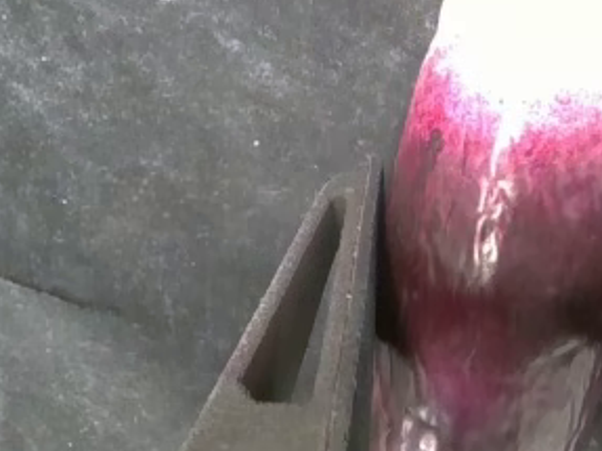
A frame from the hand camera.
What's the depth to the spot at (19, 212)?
153 millimeters
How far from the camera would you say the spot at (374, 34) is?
122 millimeters
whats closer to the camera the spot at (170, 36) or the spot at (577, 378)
The spot at (577, 378)
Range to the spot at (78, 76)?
138 millimeters
